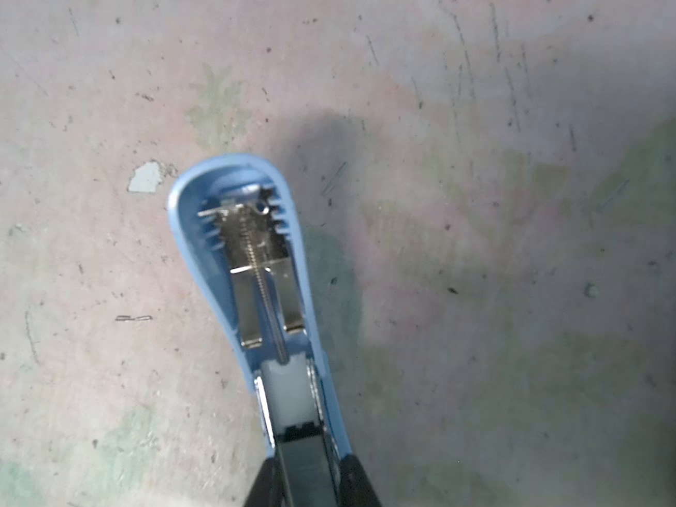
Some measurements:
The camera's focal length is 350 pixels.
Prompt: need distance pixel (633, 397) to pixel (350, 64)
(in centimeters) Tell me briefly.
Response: A straight line from pixel (633, 397) to pixel (350, 64) would be 13.1 centimeters long.

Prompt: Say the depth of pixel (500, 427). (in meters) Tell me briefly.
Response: The distance from the camera to pixel (500, 427) is 0.112 meters.

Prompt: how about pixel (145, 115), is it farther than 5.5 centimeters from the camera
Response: Yes.

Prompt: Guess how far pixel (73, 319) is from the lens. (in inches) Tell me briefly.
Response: Looking through the camera, pixel (73, 319) is about 4.3 inches away.

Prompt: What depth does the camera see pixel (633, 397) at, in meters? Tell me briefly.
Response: From the viewpoint of this photo, pixel (633, 397) is 0.114 meters away.

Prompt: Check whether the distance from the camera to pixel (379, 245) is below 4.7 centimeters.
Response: No.

